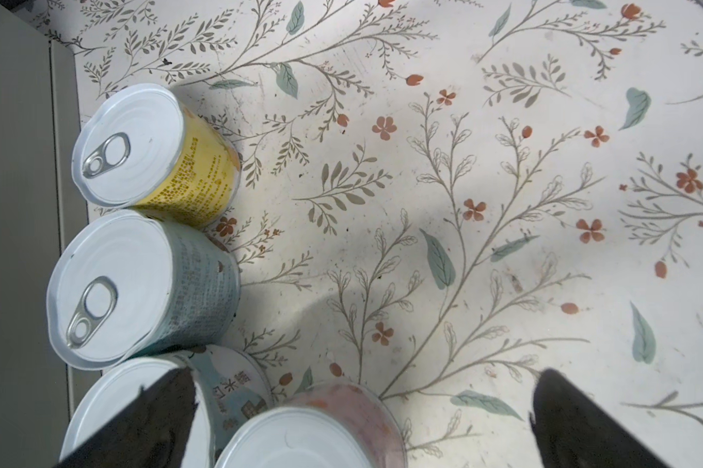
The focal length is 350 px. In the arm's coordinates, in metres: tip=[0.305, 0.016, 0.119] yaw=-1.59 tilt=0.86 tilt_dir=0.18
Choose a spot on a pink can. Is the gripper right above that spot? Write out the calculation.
Pink can: pixel (309, 451)
Spot straight below the gripper: (403, 361)
Gap right in the image ≈ -0.032 m
Gap up in the image ≈ -0.028 m
Image right, in the arm's axes = (cos(yaw), sin(yaw)) = (cos(-1.59), sin(-1.59)) = (-0.019, -1.000)
Image up, in the arm's axes = (-sin(yaw), cos(yaw)) = (1.000, -0.019)
Move = gap right × image right + gap up × image up = -0.032 × (-0.019, -1.000) + (-0.028) × (1.000, -0.019) = (-0.027, 0.033) m
New position = tip + move = (0.305, 0.016) + (-0.027, 0.033) = (0.278, 0.049) m
Distance to move = √((-0.027)² + 0.033²) = 0.043 m
Lined up (within 0.02 m)? 0.043 ≥ 0.02, so no
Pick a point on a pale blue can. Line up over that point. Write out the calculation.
Pale blue can: pixel (228, 388)
Spot straight below the gripper: (403, 361)
Gap right in the image ≈ -0.088 m
Gap up in the image ≈ -0.012 m
Image right, in the arm's axes = (cos(yaw), sin(yaw)) = (cos(-1.59), sin(-1.59)) = (-0.019, -1.000)
Image up, in the arm's axes = (-sin(yaw), cos(yaw)) = (1.000, -0.019)
Move = gap right × image right + gap up × image up = -0.088 × (-0.019, -1.000) + (-0.012) × (1.000, -0.019) = (-0.010, 0.088) m
New position = tip + move = (0.305, 0.016) + (-0.010, 0.088) = (0.295, 0.104) m
Distance to move = √((-0.010)² + 0.088²) = 0.089 m
Lined up before the move (within 0.02 m)? 0.089 ≥ 0.02, so no
